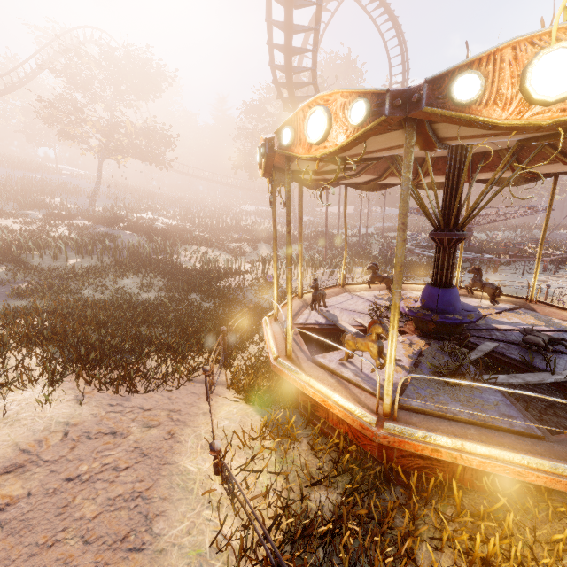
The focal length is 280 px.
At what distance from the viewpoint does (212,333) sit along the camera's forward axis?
8.85 m

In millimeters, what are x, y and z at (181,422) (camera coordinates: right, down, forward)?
(-1705, 2310, 4723)

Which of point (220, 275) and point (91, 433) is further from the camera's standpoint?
point (220, 275)

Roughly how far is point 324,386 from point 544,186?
90568 millimetres

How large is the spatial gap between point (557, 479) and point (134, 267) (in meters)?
15.1

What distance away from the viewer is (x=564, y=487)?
2742 mm

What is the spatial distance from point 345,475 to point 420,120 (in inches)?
181

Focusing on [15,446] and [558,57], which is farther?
[15,446]

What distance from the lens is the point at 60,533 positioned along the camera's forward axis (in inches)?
108

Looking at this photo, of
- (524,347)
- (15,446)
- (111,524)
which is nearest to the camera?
(111,524)

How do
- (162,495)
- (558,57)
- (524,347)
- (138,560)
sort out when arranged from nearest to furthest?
(558,57)
(138,560)
(162,495)
(524,347)

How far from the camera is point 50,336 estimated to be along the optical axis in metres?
6.30

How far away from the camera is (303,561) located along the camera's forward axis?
3.06 meters

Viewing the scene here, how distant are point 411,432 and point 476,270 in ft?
22.2

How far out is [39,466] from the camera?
11.5ft

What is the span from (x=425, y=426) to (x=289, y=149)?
389 centimetres

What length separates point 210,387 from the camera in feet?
19.2

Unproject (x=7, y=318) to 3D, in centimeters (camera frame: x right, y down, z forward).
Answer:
(-733, 93, 753)

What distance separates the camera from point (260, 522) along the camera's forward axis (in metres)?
2.75

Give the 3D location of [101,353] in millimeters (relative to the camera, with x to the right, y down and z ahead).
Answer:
(-3878, 1500, 6039)

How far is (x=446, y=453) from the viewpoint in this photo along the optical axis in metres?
3.09

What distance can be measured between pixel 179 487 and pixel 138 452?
0.85 meters
